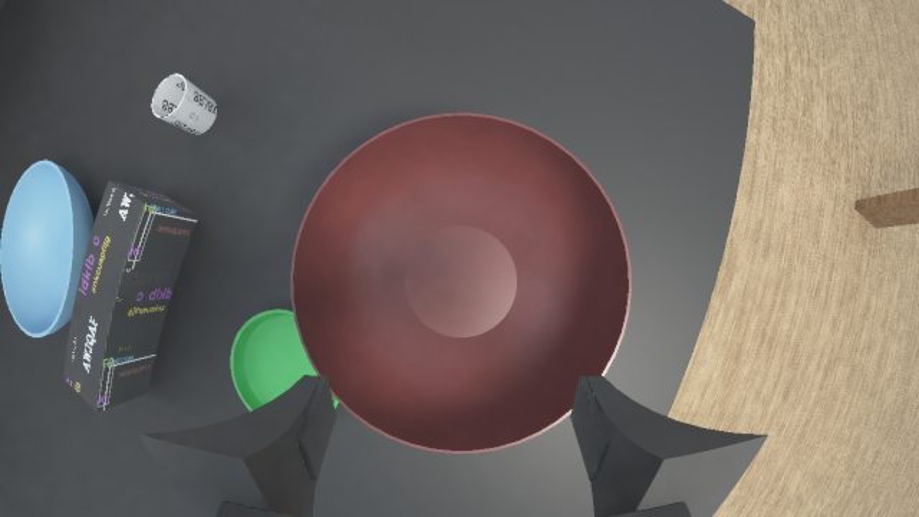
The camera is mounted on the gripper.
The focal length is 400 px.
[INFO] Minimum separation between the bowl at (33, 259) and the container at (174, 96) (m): 0.095m
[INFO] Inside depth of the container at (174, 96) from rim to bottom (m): 0.040m
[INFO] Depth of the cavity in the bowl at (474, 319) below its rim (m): 0.065m
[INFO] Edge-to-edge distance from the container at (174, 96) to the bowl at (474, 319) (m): 0.138m
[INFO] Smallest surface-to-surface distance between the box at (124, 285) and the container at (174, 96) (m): 0.051m
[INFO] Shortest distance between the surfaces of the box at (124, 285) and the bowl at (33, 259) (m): 0.020m
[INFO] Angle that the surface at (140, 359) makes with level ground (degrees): 90 deg
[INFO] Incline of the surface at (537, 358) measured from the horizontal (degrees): 46 deg
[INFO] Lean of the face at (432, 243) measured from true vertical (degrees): 89 deg
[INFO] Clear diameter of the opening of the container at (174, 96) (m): 0.030m
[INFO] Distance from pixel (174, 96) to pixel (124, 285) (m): 0.140m
